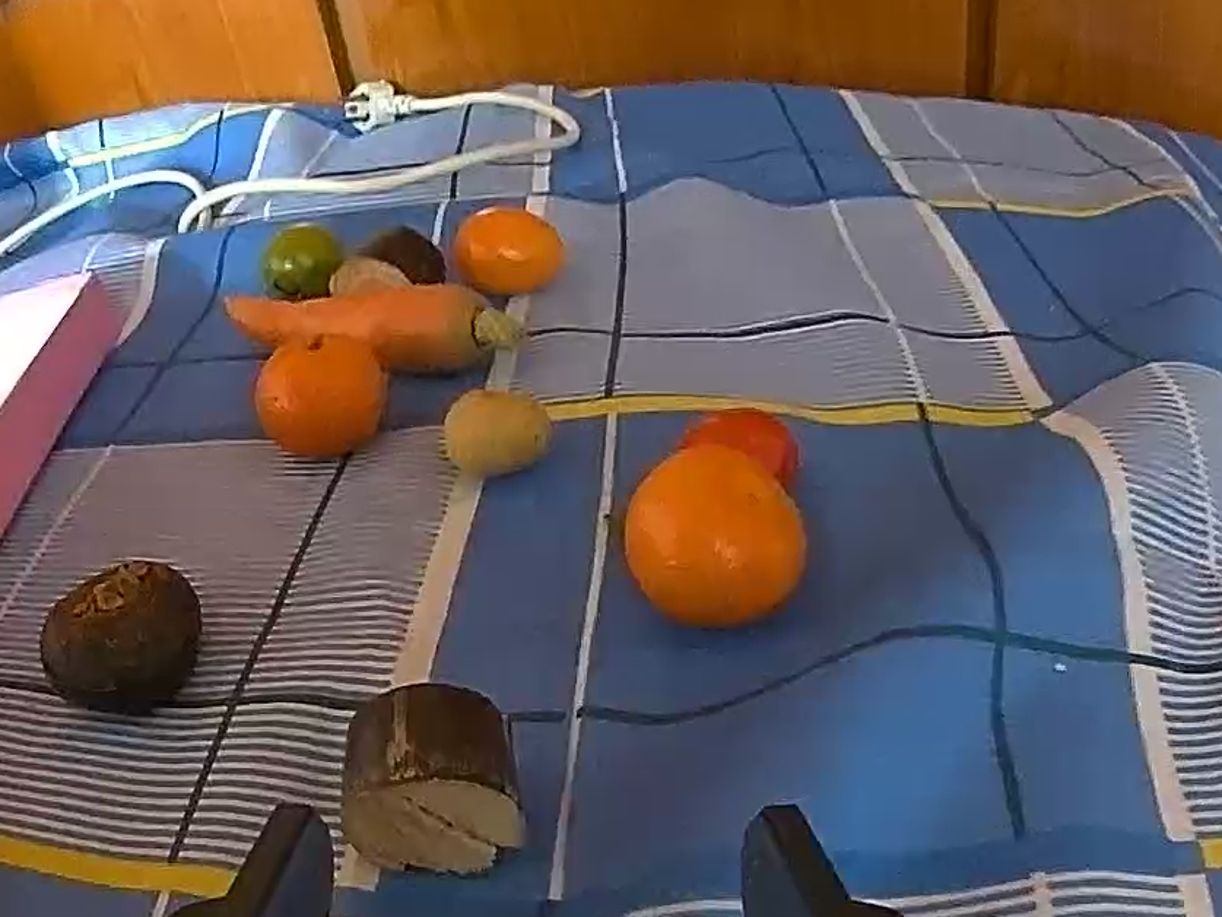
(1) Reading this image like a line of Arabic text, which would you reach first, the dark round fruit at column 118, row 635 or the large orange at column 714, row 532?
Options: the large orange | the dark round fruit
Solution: the large orange
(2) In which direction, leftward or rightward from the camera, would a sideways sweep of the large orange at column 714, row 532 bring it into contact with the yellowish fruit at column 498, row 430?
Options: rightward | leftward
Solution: leftward
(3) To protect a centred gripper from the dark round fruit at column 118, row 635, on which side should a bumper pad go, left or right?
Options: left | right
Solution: left
